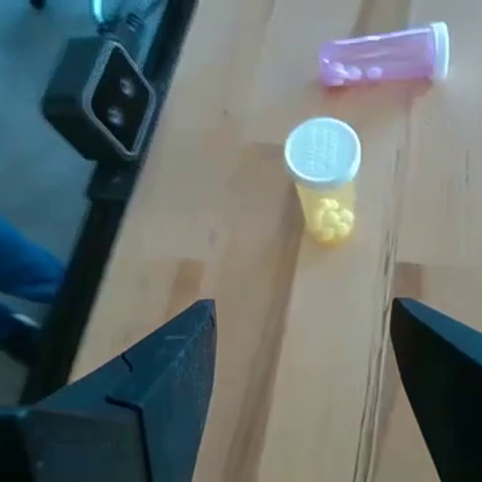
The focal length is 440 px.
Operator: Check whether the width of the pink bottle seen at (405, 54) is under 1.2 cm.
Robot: no
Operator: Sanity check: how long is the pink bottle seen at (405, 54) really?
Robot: 6.4 cm
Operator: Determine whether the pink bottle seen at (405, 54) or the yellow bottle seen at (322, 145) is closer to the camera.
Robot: the yellow bottle
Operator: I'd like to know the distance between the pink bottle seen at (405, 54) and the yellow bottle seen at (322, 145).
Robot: 10.4 cm
